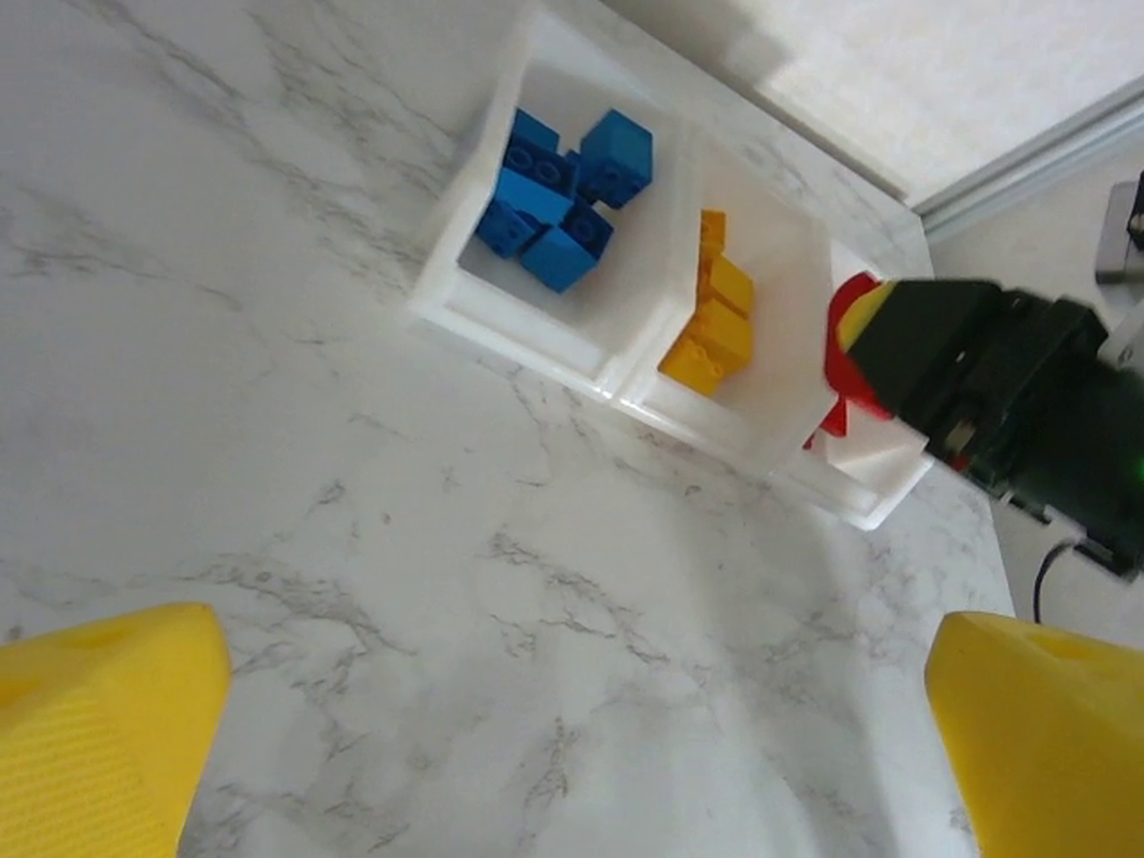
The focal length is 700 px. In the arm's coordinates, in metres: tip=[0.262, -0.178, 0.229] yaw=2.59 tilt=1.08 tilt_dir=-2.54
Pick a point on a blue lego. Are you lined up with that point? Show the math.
Blue lego: pixel (617, 147)
Going straight down, the gripper lands at: (215, 692)
Offset right in the image ≈ 0.134 m
Offset up in the image ≈ 0.290 m
Image right, in the arm's axes = (cos(yaw), sin(yaw)) = (cos(2.59), sin(2.59)) = (-0.852, 0.524)
Image up, in the arm's axes = (-sin(yaw), cos(yaw)) = (-0.524, -0.852)
Move = offset right × image right + offset up × image up = 0.134 × (-0.852, 0.524) + 0.290 × (-0.524, -0.852) = (-0.266, -0.177) m
Goal = tip + move = (0.262, -0.178) + (-0.266, -0.177) = (-0.004, -0.355) m
Length of the move = √((-0.266)² + (-0.177)²) = 0.320 m
Lined up (within 0.02 m)? 0.320 ≥ 0.02, so no
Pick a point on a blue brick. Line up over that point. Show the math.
Blue brick: pixel (526, 126)
Going straight down, the gripper lands at: (215, 692)
Offset right in the image ≈ 0.093 m
Offset up in the image ≈ 0.305 m
Image right, in the arm's axes = (cos(yaw), sin(yaw)) = (cos(2.59), sin(2.59)) = (-0.852, 0.524)
Image up, in the arm's axes = (-sin(yaw), cos(yaw)) = (-0.524, -0.852)
Move = offset right × image right + offset up × image up = 0.093 × (-0.852, 0.524) + 0.305 × (-0.524, -0.852) = (-0.239, -0.211) m
Goal = tip + move = (0.262, -0.178) + (-0.239, -0.211) = (0.023, -0.389) m
Length of the move = √((-0.239)² + (-0.211)²) = 0.319 m
Lined up before the move (within 0.02 m)? 0.319 ≥ 0.02, so no
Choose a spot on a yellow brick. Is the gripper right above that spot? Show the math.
Yellow brick: pixel (717, 326)
Going straight down, the gripper lands at: (215, 692)
Offset right in the image ≈ 0.242 m
Offset up in the image ≈ 0.230 m
Image right, in the arm's axes = (cos(yaw), sin(yaw)) = (cos(2.59), sin(2.59)) = (-0.852, 0.524)
Image up, in the arm's axes = (-sin(yaw), cos(yaw)) = (-0.524, -0.852)
Move = offset right × image right + offset up × image up = 0.242 × (-0.852, 0.524) + 0.230 × (-0.524, -0.852) = (-0.327, -0.069) m
Goal = tip + move = (0.262, -0.178) + (-0.327, -0.069) = (-0.065, -0.247) m
Length of the move = √((-0.327)² + (-0.069)²) = 0.334 m
Lined up (within 0.02 m)? 0.334 ≥ 0.02, so no
